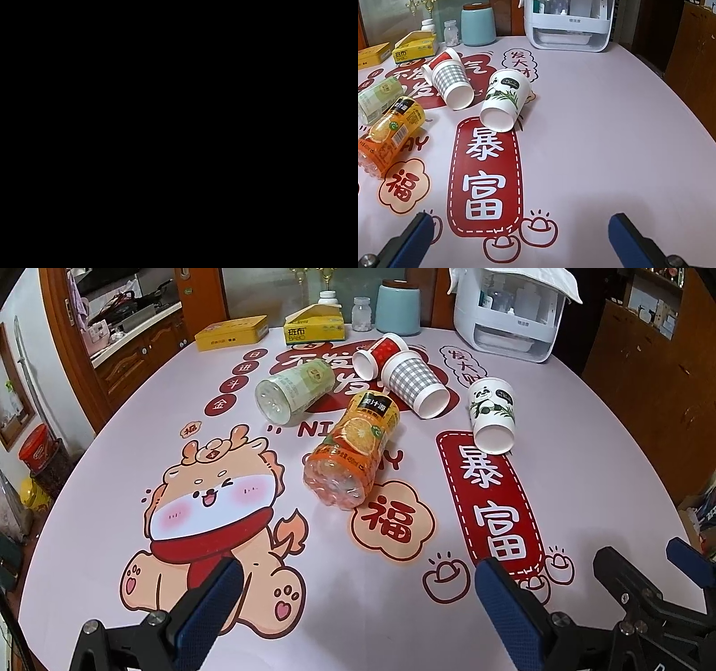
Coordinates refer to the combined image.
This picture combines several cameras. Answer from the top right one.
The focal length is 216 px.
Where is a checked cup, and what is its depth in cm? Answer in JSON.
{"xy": [452, 83], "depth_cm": 34.0}
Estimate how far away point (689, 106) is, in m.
1.507
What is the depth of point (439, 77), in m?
0.358
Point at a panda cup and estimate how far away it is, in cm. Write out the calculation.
Pixel: (505, 101)
Edges: (486, 91), (521, 108)
Apparent span = sqrt((521 - 486)^2 + (108 - 91)^2) = 39 px
Real span: about 5.9 cm
Distance from the camera = focal length * real span / apparent span = 216 * 5.9 / 39 = 32.7 cm
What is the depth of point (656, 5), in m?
1.984
